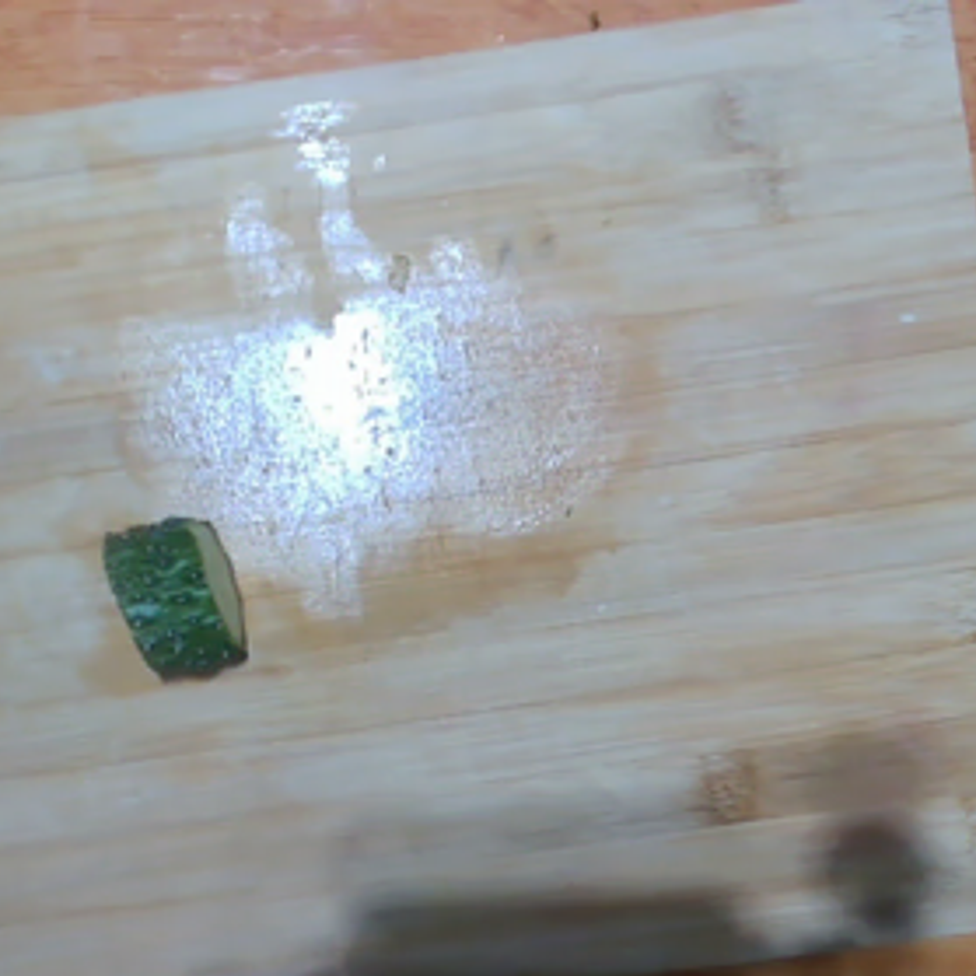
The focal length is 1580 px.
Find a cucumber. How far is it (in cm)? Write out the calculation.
Position in the image: (169, 575)
Opposite edges: (155, 525), (199, 676)
Span in the image = √((199 − 155)² + (676 − 525)²) = 157 px
True span ≈ 3.9 cm
Distance = focal length × true span ÷ span in the image = 1580 × 3.9 ÷ 157 = 39.2 cm
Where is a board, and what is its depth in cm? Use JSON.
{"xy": [512, 316], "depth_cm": 40.5}
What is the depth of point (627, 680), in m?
0.409
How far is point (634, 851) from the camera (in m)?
0.410
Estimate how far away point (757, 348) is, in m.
0.404
